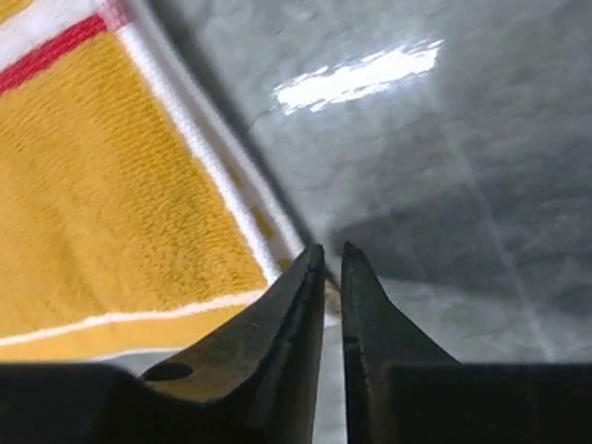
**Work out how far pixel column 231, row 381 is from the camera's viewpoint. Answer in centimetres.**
That's 7.6 centimetres.

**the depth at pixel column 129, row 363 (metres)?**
About 0.227 metres from the camera.

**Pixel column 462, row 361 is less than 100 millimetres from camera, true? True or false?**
true

